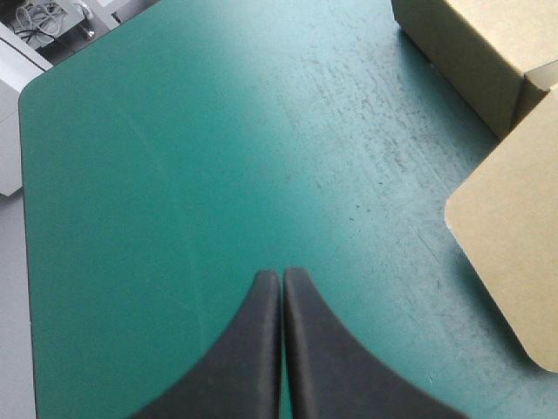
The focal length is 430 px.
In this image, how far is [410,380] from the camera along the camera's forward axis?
324 millimetres

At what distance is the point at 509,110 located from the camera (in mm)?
335

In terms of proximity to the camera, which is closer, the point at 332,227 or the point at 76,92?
the point at 332,227

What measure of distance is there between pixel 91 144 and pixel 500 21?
18.40 inches

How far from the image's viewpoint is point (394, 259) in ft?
1.195

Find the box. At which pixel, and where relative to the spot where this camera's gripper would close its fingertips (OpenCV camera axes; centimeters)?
(509, 236), offset (15.1, 0.0, 16.5)

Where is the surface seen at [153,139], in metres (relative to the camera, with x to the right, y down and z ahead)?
(-0.147, -0.059, 0.521)

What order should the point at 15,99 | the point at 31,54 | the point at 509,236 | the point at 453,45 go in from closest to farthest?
the point at 509,236 < the point at 453,45 < the point at 15,99 < the point at 31,54

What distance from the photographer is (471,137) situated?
1.264 ft

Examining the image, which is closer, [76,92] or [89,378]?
[89,378]

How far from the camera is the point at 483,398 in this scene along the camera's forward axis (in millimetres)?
304

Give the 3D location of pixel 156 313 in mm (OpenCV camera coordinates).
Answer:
(-116, 122, 422)

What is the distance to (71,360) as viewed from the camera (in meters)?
0.433

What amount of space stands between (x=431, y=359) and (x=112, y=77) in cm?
51.9

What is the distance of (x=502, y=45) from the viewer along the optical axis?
311mm

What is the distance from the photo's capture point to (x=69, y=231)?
1.650ft

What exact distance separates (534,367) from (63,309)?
0.434 m

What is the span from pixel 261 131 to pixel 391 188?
0.158 meters
